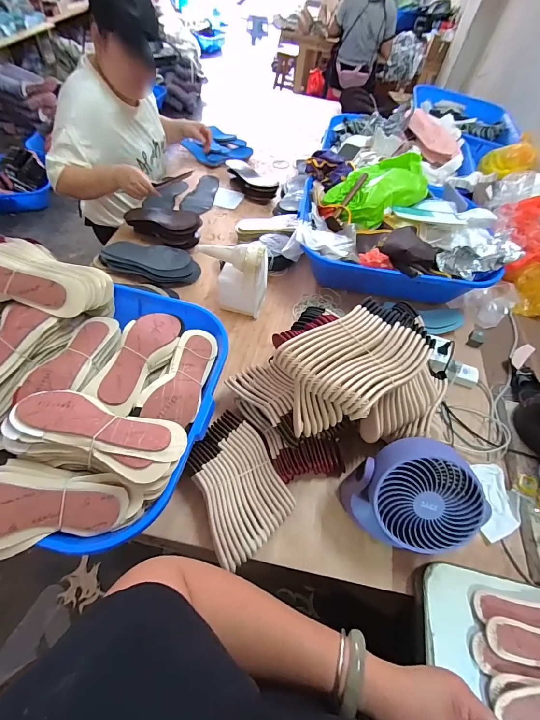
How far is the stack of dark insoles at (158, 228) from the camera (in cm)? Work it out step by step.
Endpoints: (124, 217), (197, 232)
Physical size ≈ 24.6 cm
Size in the image = sqrt((197 - 124)^2 + (232 - 217)^2) = 75 px
Focal length ≈ 340 px
Distance = focal length * physical size / size in the image = 340 * 24.6 / 75 = 111.5 cm
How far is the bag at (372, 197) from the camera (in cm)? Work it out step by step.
Endpoints: (329, 207), (418, 153)
Physical size ≈ 33.0 cm
Size in the image = sqrt((418 - 329)^2 + (207 - 153)^2) = 104 px
Distance = focal length * physical size / size in the image = 340 * 33.0 / 104 = 107.9 cm
